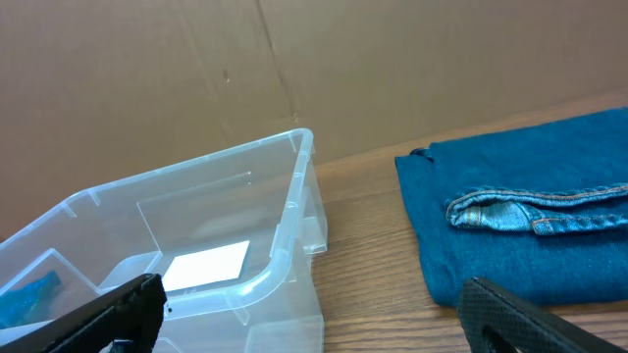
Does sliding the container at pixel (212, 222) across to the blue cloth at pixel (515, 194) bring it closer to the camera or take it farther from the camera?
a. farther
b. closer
b
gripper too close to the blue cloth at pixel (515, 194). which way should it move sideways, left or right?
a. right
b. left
b
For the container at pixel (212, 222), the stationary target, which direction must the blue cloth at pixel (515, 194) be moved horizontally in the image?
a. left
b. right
a
